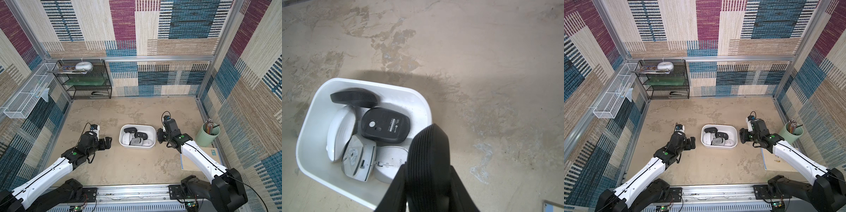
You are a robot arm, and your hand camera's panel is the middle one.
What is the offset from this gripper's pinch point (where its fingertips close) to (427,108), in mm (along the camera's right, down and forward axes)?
(2, -47, 79)

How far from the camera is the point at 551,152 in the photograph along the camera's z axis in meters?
0.175

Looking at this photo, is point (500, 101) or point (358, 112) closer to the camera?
point (500, 101)

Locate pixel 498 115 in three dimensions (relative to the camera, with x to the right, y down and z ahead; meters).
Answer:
(0.134, 0.016, 0.205)

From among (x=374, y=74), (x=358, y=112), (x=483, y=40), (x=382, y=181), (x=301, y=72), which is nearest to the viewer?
(x=382, y=181)

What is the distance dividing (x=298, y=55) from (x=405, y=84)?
414 millimetres

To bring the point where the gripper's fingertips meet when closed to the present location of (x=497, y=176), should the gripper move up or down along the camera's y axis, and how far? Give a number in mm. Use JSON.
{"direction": "down", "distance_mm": 56}

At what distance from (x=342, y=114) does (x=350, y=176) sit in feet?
0.384

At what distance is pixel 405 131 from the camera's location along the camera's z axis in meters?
0.225

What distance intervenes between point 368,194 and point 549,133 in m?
0.296

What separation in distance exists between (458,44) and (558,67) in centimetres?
17.8

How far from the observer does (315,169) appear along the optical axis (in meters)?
0.220

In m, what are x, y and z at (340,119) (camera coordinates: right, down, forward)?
(-0.168, 0.025, 0.249)

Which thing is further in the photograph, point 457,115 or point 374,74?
point 374,74

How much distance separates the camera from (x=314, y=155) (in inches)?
9.52

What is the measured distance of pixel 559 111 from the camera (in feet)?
0.598

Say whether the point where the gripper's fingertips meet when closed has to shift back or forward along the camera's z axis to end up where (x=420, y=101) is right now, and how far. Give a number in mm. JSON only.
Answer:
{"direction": "forward", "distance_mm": 90}

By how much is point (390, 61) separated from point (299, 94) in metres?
0.302

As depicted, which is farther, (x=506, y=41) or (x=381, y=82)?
(x=381, y=82)

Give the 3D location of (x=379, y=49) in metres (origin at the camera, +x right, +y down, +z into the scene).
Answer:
(-0.115, -0.139, 0.316)

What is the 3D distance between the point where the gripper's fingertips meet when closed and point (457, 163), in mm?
134

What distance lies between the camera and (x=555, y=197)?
164 millimetres

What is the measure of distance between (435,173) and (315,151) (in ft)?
0.948

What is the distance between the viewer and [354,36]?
0.354 metres

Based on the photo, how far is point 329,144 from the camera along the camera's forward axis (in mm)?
242

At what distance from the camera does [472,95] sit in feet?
0.739

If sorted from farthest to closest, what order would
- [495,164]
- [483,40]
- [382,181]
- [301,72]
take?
[301,72] → [483,40] → [382,181] → [495,164]
